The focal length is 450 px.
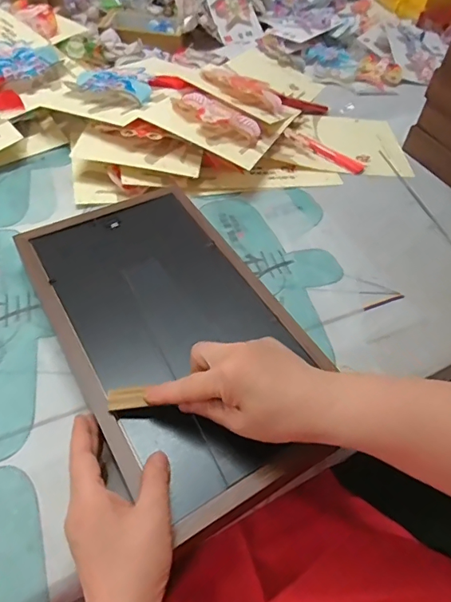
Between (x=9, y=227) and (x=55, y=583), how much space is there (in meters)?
0.40

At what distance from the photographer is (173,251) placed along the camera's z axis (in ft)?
1.55

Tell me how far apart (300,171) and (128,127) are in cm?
26.1

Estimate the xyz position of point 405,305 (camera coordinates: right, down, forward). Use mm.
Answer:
(210, 4, 532)

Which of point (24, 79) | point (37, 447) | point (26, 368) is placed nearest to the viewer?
point (37, 447)

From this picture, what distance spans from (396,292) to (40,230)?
0.41m

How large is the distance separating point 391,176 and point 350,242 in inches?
7.25

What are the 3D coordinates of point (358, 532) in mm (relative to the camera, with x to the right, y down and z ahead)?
(124, 214, 435)

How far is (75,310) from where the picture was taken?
433mm

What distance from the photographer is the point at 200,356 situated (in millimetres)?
363

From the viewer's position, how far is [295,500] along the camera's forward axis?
0.45m

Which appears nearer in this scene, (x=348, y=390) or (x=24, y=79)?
(x=348, y=390)

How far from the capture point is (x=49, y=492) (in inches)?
14.56

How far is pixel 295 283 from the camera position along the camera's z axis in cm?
52.7

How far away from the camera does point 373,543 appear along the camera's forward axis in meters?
0.43

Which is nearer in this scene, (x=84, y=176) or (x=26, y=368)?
(x=26, y=368)

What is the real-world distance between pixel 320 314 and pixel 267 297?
0.276ft

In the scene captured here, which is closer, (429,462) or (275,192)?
(429,462)

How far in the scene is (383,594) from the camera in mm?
404

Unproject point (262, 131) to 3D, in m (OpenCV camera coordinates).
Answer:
(0.055, -0.253, 0.663)

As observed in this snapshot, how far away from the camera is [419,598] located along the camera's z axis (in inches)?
15.68

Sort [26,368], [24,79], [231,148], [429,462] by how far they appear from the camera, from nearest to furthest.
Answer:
[429,462] < [26,368] < [231,148] < [24,79]

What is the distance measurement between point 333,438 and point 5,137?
23.39 inches
